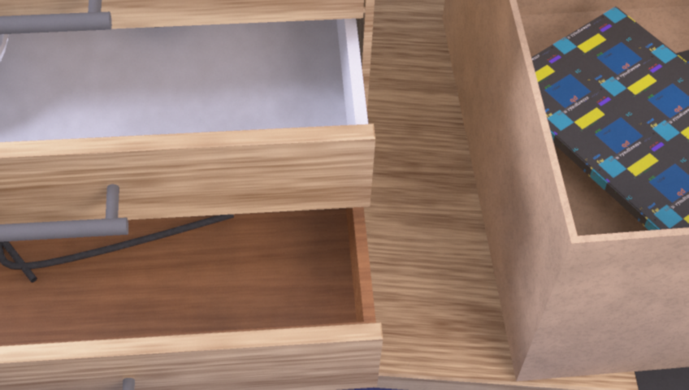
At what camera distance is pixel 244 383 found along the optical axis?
2.357 feet

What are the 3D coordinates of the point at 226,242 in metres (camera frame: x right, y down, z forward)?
(-0.091, 0.037, 0.805)

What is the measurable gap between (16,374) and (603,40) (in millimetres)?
613

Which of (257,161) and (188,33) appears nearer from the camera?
(257,161)

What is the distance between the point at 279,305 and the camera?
0.776 m

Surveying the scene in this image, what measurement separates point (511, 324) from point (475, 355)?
1.58 inches

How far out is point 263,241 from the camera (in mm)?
806

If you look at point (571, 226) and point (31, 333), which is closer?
point (571, 226)

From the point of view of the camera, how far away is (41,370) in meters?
0.676

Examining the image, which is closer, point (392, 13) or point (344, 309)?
point (344, 309)

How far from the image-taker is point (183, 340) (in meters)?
0.673

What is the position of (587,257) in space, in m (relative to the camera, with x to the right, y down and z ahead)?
(0.160, 0.041, 0.685)

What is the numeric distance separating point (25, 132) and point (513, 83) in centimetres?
36.1

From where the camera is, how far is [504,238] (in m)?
0.858

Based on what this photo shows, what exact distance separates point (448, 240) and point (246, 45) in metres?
0.261

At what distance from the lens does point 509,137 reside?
816mm

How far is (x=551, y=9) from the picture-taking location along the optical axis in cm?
106.7
